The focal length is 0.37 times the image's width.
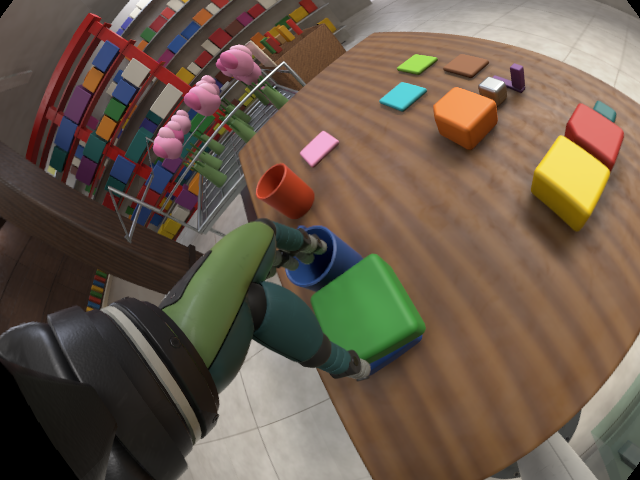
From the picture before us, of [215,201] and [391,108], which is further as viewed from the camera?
[215,201]

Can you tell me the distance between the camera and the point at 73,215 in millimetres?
1202

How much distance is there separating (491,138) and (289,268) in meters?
0.358

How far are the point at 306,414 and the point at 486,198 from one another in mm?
1345

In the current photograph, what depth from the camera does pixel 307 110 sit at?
2.173 feet

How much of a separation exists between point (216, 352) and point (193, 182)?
280.1 centimetres

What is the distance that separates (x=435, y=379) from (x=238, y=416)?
1747 millimetres

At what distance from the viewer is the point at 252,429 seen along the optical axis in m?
1.203

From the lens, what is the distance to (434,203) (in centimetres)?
30.6

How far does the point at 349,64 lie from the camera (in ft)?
2.156

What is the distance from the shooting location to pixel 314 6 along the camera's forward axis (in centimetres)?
230.1

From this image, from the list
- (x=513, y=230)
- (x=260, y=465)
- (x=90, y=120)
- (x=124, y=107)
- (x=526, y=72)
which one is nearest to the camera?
(x=513, y=230)

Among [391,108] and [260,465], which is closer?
[391,108]

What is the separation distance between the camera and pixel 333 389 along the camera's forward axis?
0.283m

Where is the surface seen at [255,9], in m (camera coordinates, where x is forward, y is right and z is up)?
(2.077, -0.910, 3.253)

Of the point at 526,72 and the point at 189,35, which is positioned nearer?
the point at 526,72

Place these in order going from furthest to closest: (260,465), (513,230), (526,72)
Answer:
(260,465), (526,72), (513,230)

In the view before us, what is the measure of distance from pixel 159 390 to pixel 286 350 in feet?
0.216

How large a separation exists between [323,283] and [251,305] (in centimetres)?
18.2

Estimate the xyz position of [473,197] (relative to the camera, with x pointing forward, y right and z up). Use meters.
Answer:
(0.271, 0.211, 0.058)

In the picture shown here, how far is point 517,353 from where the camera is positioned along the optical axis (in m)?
0.170

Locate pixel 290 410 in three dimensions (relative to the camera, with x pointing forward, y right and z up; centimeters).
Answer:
(112.8, -17.5, -100.9)

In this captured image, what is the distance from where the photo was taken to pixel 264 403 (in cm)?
124.8
